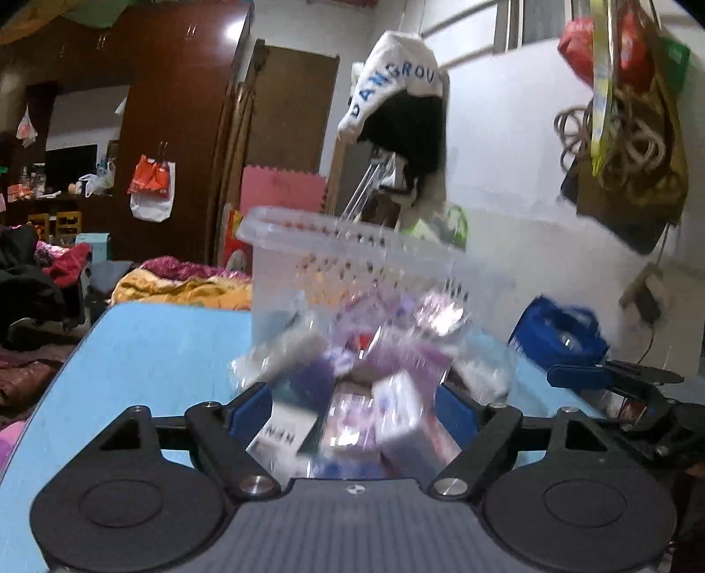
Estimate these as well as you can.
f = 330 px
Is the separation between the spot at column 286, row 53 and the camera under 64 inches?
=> no
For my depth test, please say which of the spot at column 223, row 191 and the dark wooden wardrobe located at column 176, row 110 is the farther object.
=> the spot at column 223, row 191
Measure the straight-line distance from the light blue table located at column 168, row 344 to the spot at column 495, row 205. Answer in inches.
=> 43.1 inches
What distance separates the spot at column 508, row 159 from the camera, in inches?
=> 37.8 inches
